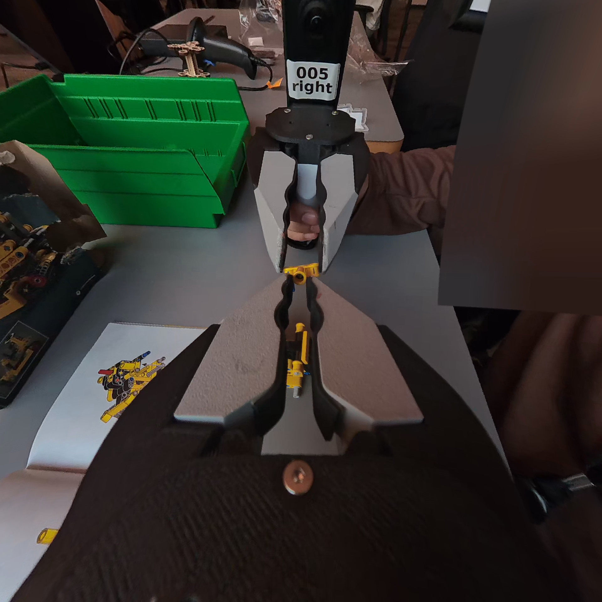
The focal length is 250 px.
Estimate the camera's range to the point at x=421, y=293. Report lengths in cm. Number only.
27.0
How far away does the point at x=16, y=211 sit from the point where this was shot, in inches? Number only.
7.5
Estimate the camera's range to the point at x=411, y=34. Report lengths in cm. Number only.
314.9
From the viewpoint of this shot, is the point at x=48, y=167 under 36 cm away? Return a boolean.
True
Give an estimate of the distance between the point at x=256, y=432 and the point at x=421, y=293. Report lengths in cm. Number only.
24.8
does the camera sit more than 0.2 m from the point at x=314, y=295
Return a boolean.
False
